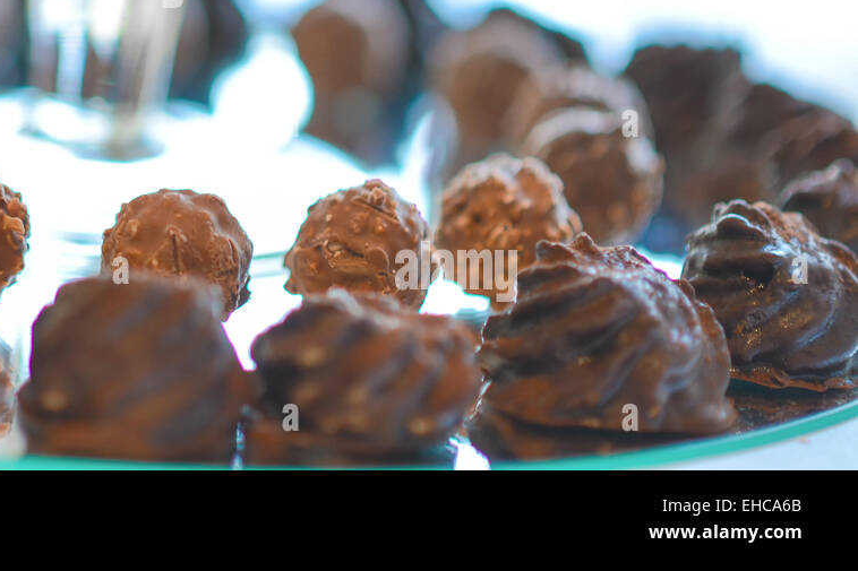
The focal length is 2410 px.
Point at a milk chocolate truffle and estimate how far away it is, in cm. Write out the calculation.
Pixel: (607, 347)
Opposite edges: (489, 318), (727, 374)
Size in the image = sqrt((727 - 489)^2 + (374 - 318)^2) = 244 px
True size ≈ 4.3 cm
Distance = focal length * true size / size in the image = 2410 * 4.3 / 244 = 42.5 cm
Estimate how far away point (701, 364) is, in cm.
42.8
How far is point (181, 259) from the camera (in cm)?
45.5
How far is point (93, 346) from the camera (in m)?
0.40
